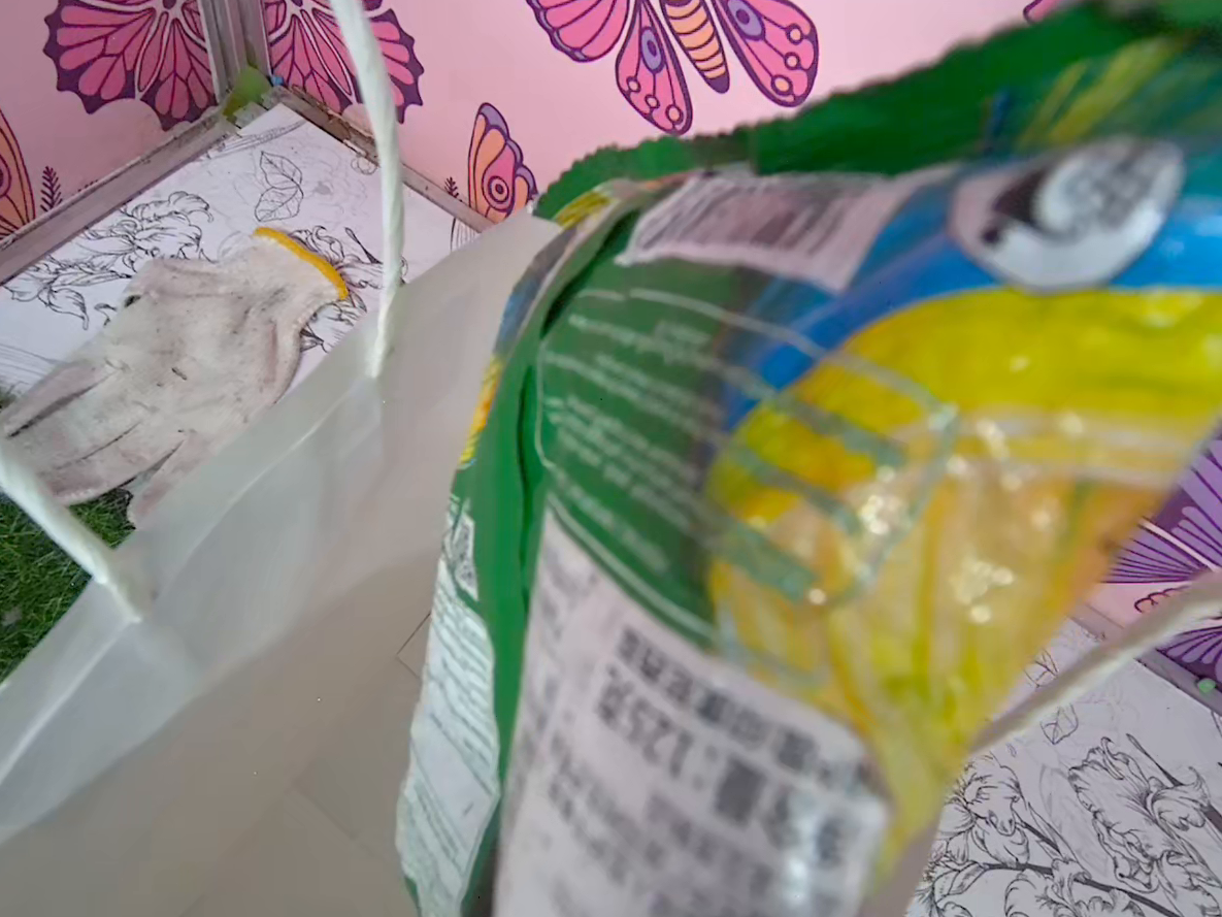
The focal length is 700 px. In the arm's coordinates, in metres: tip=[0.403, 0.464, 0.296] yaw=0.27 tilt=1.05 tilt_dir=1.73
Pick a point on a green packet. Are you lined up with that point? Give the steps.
Green packet: at (886, 334)
Spot straight below the gripper: (445, 901)
Error right in the picture ≈ 0.011 m
Error up in the picture ≈ 0.023 m
Picture right, in the arm's axes = (cos(yaw), sin(yaw)) = (cos(0.27), sin(0.27)) = (0.964, 0.267)
Picture up, in the arm's axes = (-sin(yaw), cos(yaw)) = (-0.267, 0.964)
Move = error right × picture right + error up × picture up = 0.011 × (0.964, 0.267) + 0.023 × (-0.267, 0.964) = (0.004, 0.025) m
Goal = tip + move = (0.403, 0.464) + (0.004, 0.025) = (0.407, 0.489) m
Length of the move = √(0.004² + 0.025²) = 0.025 m
Lined up (within 0.02 m)? 0.025 ≥ 0.02, so no
